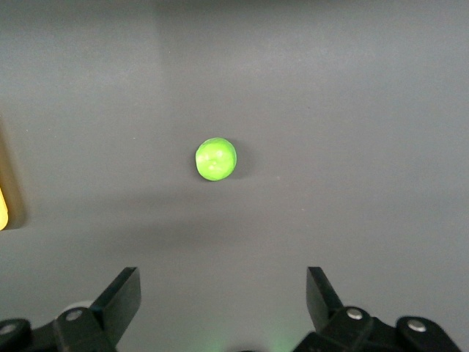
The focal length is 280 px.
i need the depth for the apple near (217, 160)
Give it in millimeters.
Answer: 490
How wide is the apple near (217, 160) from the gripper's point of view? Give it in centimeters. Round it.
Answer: 8
